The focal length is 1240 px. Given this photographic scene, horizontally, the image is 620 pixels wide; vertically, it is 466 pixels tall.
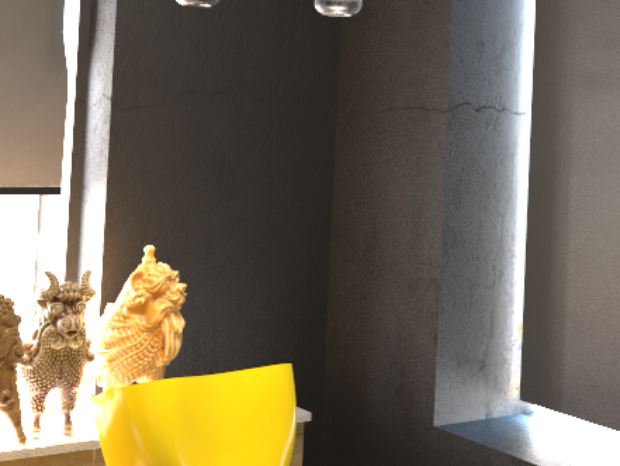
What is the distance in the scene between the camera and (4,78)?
15.3 feet

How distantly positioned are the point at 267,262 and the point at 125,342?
1029 mm

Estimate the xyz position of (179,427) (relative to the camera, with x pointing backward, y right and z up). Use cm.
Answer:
(-376, -39, -56)

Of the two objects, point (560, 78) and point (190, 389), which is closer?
point (190, 389)

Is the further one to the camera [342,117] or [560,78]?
[342,117]

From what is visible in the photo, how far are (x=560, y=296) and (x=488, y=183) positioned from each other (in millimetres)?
508

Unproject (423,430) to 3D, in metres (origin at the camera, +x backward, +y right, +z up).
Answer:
(-5.04, 0.43, -0.75)

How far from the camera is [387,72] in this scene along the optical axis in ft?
16.8

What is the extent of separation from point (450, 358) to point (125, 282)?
4.25 feet

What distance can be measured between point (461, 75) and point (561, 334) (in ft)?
3.52

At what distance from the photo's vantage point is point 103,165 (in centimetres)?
479

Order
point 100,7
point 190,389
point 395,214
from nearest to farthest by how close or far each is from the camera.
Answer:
point 190,389, point 100,7, point 395,214

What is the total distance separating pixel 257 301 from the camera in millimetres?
5269

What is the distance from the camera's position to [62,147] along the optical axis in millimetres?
4869

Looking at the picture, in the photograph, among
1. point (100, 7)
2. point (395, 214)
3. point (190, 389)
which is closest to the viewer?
point (190, 389)

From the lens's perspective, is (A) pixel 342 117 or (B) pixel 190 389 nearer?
(B) pixel 190 389

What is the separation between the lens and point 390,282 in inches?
203

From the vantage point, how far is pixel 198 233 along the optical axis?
5.05 meters

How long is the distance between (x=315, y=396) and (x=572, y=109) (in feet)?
5.43

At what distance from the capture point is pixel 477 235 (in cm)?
503

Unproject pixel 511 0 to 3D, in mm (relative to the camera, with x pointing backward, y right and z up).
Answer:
(-5005, 813, 932)

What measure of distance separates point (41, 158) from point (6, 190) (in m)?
0.19

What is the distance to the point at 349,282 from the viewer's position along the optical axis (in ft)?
17.6
